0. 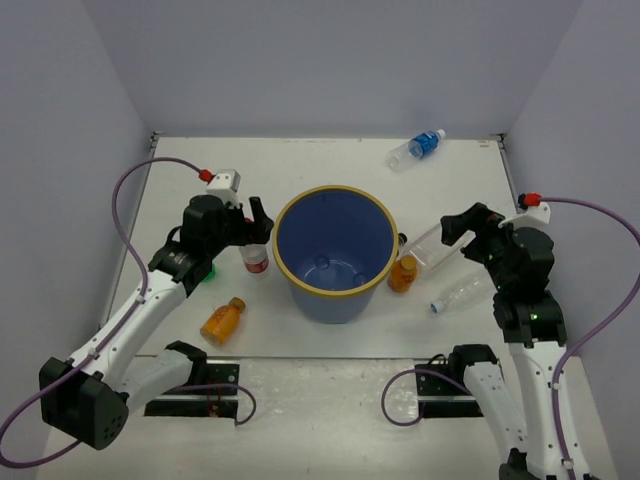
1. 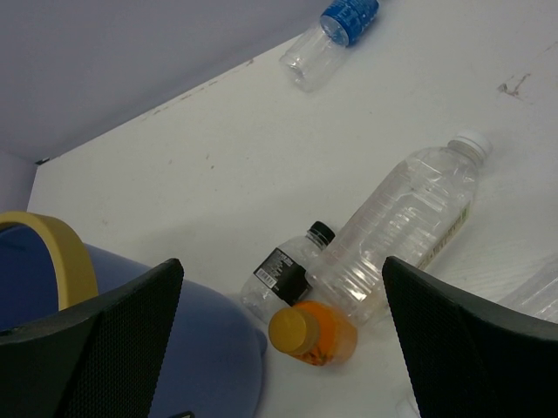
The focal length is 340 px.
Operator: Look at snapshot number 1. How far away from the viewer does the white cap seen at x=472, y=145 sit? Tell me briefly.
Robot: Its depth is about 0.345 metres.
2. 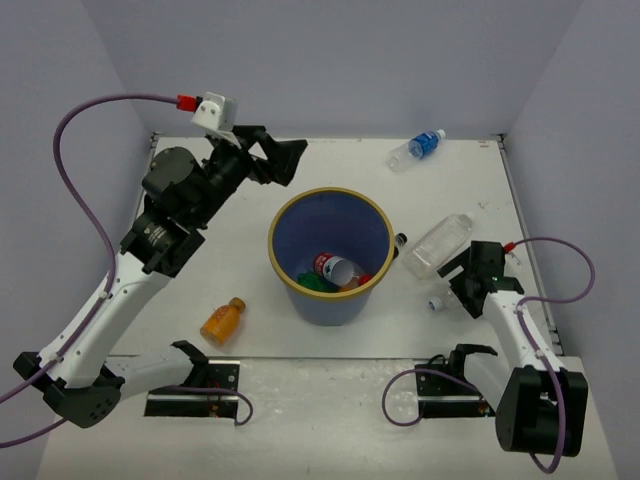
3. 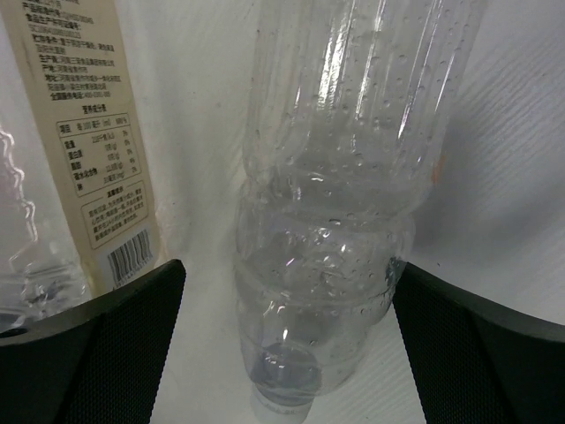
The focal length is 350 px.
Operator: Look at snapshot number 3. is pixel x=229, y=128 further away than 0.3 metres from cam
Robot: No
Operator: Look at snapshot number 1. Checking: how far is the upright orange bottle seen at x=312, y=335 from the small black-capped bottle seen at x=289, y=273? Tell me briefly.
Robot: They're about 0.099 metres apart.
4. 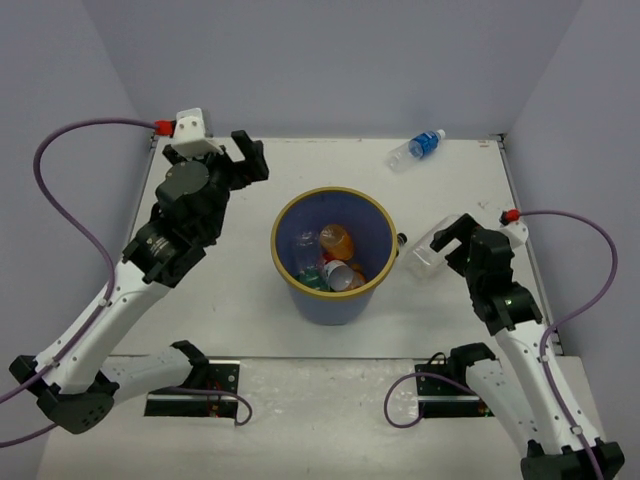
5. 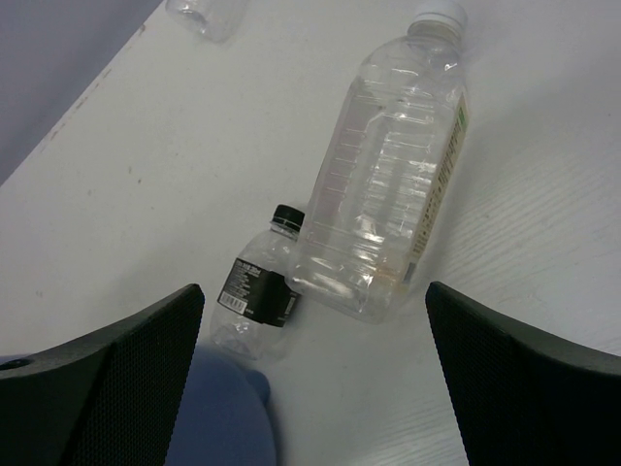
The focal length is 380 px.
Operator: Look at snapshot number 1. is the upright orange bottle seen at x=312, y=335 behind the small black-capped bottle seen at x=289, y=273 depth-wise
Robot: No
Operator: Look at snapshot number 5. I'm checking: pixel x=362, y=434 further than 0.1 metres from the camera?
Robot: Yes
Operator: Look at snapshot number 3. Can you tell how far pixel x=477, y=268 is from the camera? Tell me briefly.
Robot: Maybe 0.154 metres.
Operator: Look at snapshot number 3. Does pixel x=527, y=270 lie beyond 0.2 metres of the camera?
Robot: No
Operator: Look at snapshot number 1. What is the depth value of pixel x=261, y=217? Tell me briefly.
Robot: Looks like 0.504 metres.
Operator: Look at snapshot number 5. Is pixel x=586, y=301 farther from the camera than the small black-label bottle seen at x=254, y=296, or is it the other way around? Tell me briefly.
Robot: The small black-label bottle seen at x=254, y=296, I'd say.
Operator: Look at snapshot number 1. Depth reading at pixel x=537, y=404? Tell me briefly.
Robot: Approximately 0.062 metres.
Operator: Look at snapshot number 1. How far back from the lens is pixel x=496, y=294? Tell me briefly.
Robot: Approximately 0.339 metres.
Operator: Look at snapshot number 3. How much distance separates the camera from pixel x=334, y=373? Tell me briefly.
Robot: Estimated at 0.160 metres.
